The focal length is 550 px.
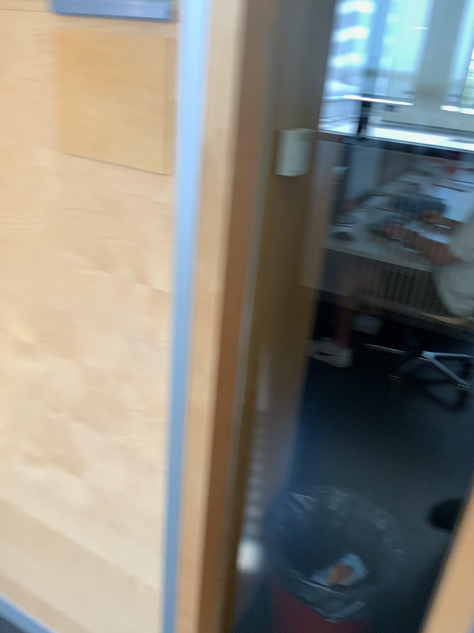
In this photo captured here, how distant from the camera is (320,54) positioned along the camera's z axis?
1.11 meters

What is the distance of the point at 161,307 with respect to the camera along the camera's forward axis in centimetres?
89

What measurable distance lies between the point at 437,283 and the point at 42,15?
227cm

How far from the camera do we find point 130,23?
29.6 inches

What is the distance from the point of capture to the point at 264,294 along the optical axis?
4.17 feet

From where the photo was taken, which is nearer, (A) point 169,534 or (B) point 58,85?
(B) point 58,85

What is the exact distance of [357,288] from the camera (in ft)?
9.43

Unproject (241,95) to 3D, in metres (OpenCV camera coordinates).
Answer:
(0.01, -0.31, 0.76)

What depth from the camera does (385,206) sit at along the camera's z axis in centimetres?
321

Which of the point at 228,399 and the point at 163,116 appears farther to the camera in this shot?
the point at 228,399

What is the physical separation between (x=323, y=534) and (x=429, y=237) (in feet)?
5.68

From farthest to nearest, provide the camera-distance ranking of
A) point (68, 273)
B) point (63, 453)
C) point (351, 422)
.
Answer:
point (351, 422) → point (63, 453) → point (68, 273)

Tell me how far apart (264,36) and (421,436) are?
2.16 meters

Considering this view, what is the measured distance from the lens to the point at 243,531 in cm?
159

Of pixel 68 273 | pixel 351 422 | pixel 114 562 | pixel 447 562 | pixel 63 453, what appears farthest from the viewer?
pixel 351 422

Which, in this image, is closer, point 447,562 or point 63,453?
point 447,562

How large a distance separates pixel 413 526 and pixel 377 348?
1.26 metres

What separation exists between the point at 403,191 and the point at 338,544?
2343 millimetres

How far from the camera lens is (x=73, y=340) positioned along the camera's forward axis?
1024 millimetres

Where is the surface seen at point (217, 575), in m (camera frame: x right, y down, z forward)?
(-0.04, 0.55, 1.18)

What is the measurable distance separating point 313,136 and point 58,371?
0.69 m

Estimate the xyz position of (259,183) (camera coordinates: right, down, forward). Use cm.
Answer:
(4, -26, 105)

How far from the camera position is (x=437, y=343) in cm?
312
